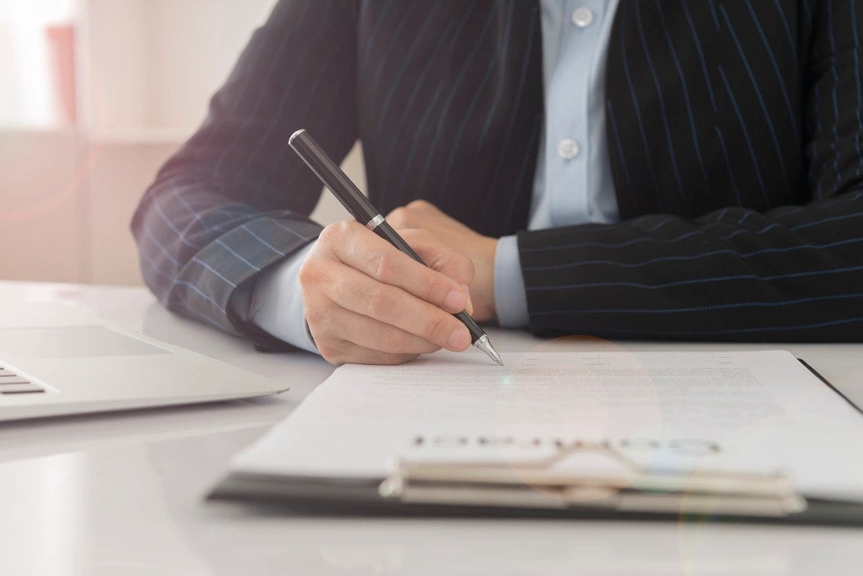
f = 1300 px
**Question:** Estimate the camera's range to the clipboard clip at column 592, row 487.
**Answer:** The clipboard clip at column 592, row 487 sits about 369 mm away.

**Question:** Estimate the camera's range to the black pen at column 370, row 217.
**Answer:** The black pen at column 370, row 217 sits about 535 mm away.

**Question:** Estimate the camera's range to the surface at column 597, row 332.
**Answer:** The surface at column 597, row 332 sits about 607 mm away.

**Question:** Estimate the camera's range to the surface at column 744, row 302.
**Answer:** The surface at column 744, row 302 sits about 600 mm away.

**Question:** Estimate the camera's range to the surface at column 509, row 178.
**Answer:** The surface at column 509, row 178 sits about 788 mm away.

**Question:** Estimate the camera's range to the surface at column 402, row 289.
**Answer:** The surface at column 402, row 289 sits about 513 mm away.

